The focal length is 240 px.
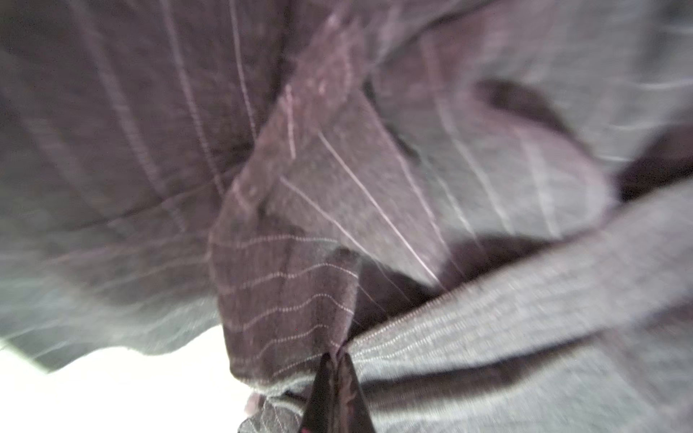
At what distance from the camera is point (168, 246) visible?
74 mm

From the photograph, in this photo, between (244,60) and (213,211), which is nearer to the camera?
(244,60)

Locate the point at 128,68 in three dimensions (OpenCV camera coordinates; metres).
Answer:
(-0.043, -0.030, 0.049)

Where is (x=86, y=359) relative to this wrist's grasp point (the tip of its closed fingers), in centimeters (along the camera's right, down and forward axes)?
(-10.2, 0.0, 0.5)

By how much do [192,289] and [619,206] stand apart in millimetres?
133

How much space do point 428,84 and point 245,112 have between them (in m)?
0.043

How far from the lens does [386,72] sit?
0.053 meters

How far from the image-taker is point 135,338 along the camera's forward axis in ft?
0.287

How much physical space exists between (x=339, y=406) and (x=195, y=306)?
0.061m

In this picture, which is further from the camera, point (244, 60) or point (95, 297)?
point (95, 297)

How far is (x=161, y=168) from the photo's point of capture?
0.060 m

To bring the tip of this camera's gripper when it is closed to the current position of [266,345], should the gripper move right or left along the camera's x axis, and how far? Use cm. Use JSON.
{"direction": "left", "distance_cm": 2.6}

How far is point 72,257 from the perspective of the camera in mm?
64

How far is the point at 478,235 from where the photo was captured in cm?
7.2

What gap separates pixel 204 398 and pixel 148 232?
4.31 inches

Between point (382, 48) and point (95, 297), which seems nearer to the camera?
point (382, 48)

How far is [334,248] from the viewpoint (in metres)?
0.086

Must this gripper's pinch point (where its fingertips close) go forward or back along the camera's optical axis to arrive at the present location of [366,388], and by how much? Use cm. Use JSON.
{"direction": "forward", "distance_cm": 3.3}

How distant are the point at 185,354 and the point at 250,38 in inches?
4.74

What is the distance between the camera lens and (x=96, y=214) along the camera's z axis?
0.198 feet

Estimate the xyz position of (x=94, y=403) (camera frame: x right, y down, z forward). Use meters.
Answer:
(-0.116, 0.079, 0.115)

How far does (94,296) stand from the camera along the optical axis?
0.240 feet

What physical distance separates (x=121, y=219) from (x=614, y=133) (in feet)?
0.407

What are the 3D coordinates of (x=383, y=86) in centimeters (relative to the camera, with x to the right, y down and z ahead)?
(1.0, -2.9, 5.4)

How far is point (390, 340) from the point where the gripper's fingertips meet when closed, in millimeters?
25
